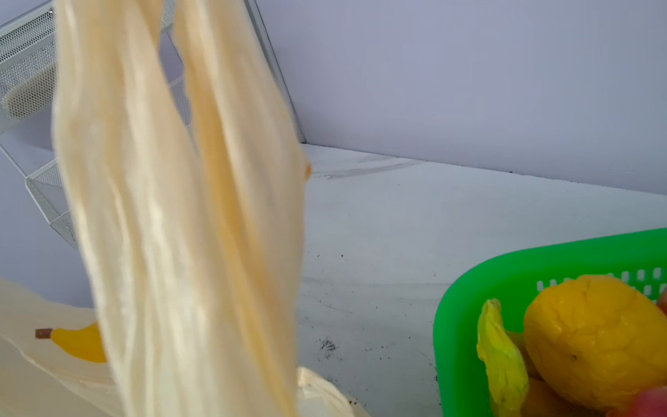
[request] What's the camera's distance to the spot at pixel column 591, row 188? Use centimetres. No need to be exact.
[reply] 46 cm
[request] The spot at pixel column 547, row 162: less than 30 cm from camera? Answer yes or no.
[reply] no
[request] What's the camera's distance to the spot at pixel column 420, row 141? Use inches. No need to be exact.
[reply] 24 in
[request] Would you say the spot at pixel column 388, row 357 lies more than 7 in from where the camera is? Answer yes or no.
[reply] yes
